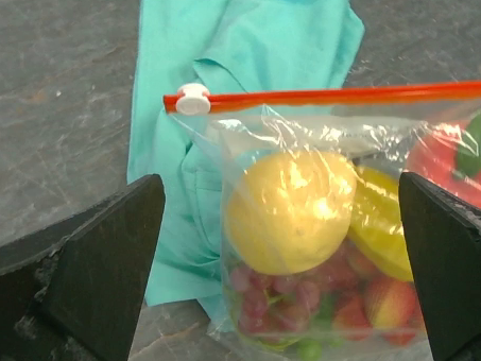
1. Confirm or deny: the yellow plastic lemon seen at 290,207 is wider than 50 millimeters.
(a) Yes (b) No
(a) Yes
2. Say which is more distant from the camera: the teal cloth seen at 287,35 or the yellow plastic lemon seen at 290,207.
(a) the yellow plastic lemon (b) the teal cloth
(b) the teal cloth
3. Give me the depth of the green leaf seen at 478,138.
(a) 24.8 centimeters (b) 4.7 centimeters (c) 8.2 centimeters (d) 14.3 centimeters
(a) 24.8 centimeters
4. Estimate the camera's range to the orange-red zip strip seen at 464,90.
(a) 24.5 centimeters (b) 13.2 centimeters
(a) 24.5 centimeters
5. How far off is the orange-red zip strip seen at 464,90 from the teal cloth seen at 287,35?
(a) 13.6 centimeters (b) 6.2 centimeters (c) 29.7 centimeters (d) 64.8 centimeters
(c) 29.7 centimeters
